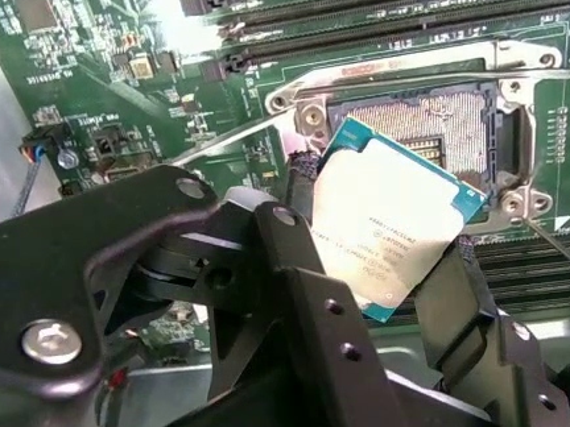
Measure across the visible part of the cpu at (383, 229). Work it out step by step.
True size ≈ 4.3 cm
Endpoints: (314, 188), (438, 261)
Size in pixels = √((438 - 314)² + (261 - 188)²) = 144 px
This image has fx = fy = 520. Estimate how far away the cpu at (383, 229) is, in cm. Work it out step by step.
Depth = focal length × true size / size in pixels = 520 × 4.3 / 144 = 15.5 cm
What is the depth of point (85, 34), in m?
0.18
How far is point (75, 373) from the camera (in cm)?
6.1
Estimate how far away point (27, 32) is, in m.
0.18
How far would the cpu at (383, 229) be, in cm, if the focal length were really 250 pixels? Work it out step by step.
Depth = focal length × true size / size in pixels = 250 × 4.3 / 144 = 7.5 cm
